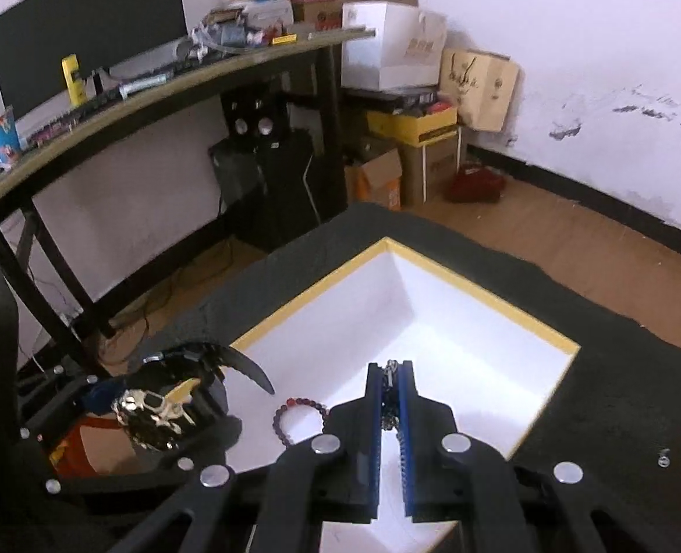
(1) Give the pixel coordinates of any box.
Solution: (470, 308)
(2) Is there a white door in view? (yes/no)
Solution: No.
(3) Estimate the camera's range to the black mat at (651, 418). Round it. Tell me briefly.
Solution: 27 cm.
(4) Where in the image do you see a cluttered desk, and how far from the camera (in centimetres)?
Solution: (127, 99), 55 cm
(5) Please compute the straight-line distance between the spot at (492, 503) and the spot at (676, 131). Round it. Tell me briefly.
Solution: roughly 155 cm
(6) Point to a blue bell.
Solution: I can't spot any blue bell.
